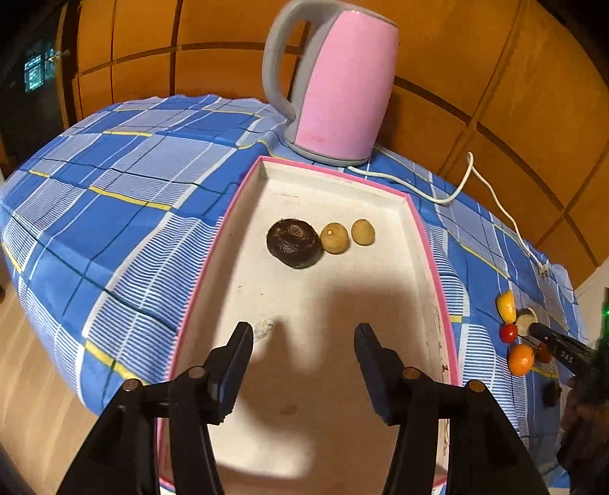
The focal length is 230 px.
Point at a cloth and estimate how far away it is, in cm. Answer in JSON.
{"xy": [113, 215], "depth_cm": 18.8}
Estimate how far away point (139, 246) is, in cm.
17.2
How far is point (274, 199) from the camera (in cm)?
24.1
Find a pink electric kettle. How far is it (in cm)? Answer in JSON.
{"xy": [343, 81], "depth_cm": 21.6}
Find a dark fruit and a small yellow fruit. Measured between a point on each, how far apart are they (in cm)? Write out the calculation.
Dark fruit: pixel (292, 241), depth ≈ 17.7 cm
Small yellow fruit: pixel (335, 238), depth ≈ 19.4 cm
Offset in the image plane ≈ 3.5 cm
Depth offset = 19.4 - 17.7 = 1.7 cm
Straight-line distance = sqrt(offset in the image plane^2 + depth offset^2) = sqrt(3.5^2 + 1.7^2) = 3.9 cm
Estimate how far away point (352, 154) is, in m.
0.30
